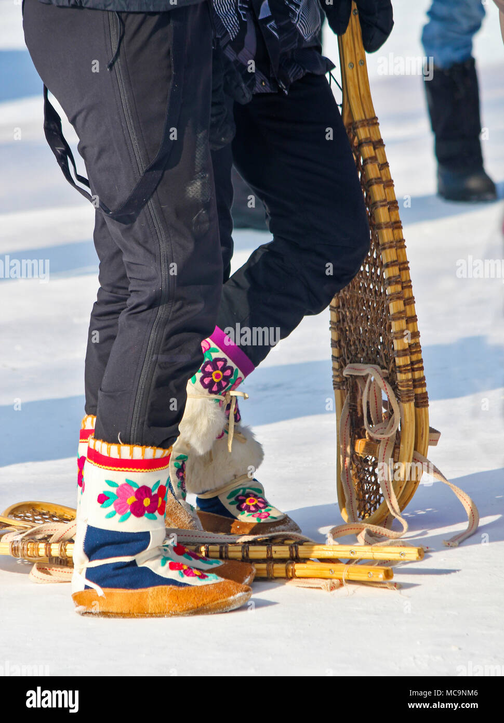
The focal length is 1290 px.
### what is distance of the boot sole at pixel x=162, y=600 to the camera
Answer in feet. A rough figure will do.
7

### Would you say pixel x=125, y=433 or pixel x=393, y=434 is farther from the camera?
pixel x=393, y=434

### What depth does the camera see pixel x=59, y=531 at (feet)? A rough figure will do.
8

